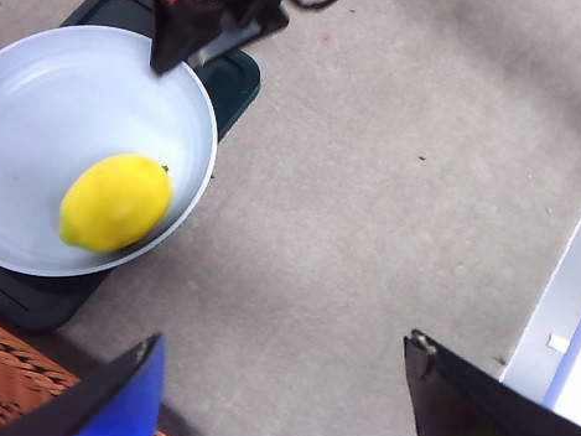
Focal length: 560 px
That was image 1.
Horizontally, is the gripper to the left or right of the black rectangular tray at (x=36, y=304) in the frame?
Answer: right
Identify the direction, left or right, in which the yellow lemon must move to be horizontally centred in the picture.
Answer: right
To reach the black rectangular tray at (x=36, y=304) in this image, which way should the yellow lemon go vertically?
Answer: down
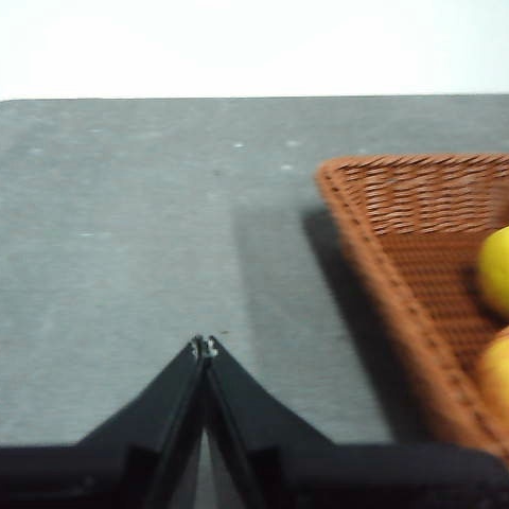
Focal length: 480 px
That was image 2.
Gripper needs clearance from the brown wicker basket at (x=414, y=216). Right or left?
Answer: left
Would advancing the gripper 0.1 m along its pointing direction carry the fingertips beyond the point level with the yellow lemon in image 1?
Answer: No
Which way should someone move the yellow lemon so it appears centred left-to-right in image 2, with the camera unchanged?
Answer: left
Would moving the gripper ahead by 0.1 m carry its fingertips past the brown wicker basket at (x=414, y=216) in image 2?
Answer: No
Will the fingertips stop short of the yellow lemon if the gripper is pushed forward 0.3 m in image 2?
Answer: No
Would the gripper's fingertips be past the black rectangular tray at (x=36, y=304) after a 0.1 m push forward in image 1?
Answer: No
